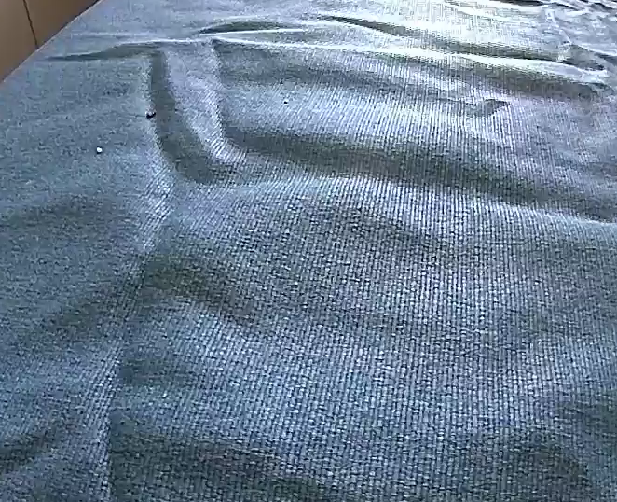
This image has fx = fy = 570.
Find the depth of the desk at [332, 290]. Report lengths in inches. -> That's 6.0 inches.
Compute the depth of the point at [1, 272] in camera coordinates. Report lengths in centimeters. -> Close to 16.2 centimeters.
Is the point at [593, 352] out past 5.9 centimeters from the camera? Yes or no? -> Yes
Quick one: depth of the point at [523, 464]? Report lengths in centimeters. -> It's 11.4 centimeters away.
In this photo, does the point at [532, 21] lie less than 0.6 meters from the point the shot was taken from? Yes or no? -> Yes
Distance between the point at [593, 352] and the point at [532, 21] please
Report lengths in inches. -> I'd say 9.5 inches.
